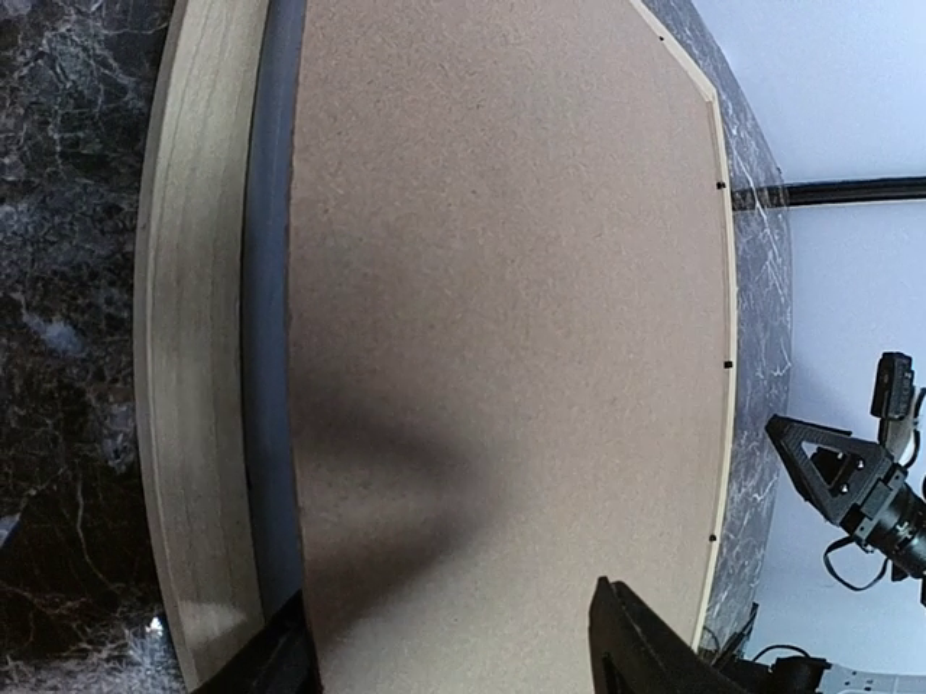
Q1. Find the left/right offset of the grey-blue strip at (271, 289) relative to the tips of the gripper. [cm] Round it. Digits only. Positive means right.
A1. -4

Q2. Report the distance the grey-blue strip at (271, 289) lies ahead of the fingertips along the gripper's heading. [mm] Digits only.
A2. 33

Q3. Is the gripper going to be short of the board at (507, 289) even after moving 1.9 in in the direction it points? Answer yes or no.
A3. yes

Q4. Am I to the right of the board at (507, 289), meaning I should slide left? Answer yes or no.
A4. no

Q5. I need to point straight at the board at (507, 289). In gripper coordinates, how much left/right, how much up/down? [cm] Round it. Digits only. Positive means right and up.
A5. 1, 4

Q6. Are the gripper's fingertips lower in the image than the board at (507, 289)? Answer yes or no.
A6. yes

